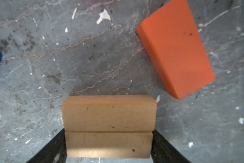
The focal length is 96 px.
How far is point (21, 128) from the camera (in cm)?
9.7
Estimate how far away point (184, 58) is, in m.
0.065
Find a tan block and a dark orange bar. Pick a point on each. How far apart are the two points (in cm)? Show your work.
Tan block: pixel (109, 144), depth ≈ 8.0 cm
Dark orange bar: pixel (175, 46), depth ≈ 6.4 cm
Difference across the image ≈ 8.4 cm
Depth difference = 8.0 - 6.4 = 1.6 cm
Straight-line distance = √(difference across the image² + depth difference²) = √(8.4² + 1.6²) = 8.6 cm
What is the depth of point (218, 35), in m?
0.075
